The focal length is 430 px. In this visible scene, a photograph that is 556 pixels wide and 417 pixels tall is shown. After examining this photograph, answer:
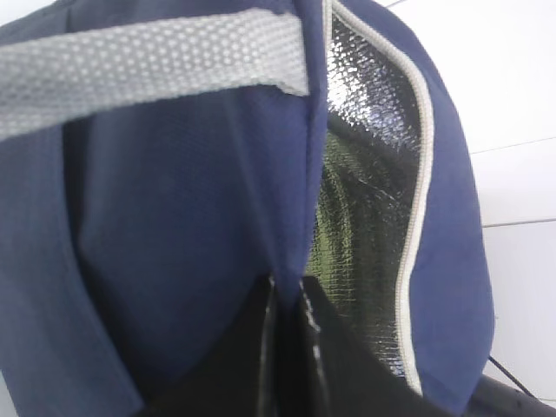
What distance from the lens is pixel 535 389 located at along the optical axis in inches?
34.14

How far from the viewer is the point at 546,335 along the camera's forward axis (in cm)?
89.2

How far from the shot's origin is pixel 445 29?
67.8 centimetres

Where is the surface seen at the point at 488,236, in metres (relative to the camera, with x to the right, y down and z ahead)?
(0.498, 0.100, 1.017)

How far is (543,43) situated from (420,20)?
0.19 meters

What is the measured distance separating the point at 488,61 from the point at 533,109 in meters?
0.14

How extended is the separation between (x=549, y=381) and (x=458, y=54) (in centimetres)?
67.0

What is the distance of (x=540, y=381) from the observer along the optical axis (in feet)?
2.84

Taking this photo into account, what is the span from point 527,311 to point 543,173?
0.30 metres

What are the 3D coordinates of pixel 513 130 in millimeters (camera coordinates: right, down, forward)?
(447, -121, 817)

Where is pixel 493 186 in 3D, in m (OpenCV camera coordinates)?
(0.484, -0.018, 0.965)

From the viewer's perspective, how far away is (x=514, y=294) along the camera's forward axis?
95.7 centimetres

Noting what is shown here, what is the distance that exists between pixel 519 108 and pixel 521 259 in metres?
0.39

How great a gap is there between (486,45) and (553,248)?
1.701ft

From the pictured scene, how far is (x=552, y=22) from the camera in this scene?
627mm

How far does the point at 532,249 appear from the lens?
0.97 metres

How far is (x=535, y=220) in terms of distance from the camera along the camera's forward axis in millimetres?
1024

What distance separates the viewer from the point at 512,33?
656 millimetres
